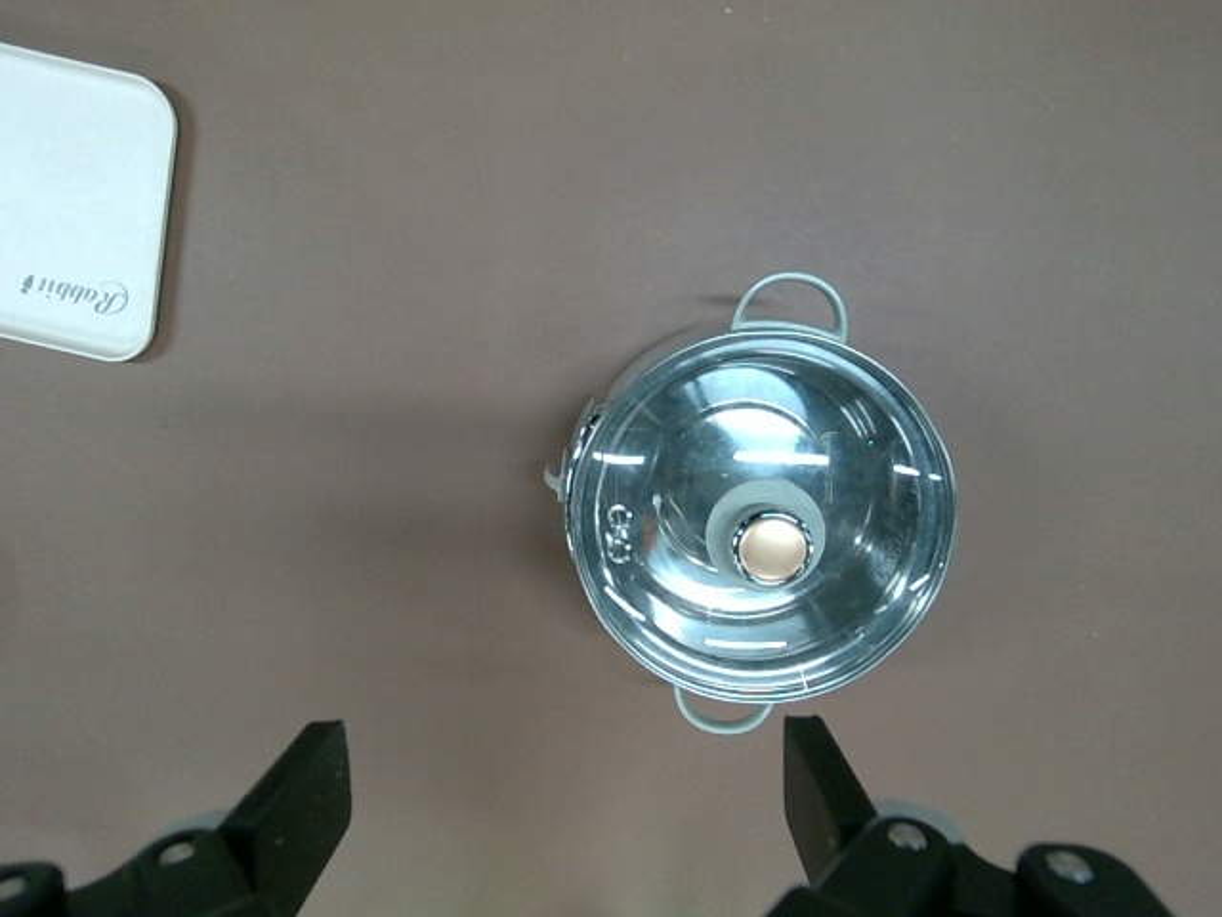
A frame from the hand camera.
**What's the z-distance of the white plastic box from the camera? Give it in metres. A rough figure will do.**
~0.57 m

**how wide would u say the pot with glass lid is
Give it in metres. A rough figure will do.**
~0.24 m

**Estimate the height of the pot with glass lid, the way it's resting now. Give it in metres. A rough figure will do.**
~0.18 m

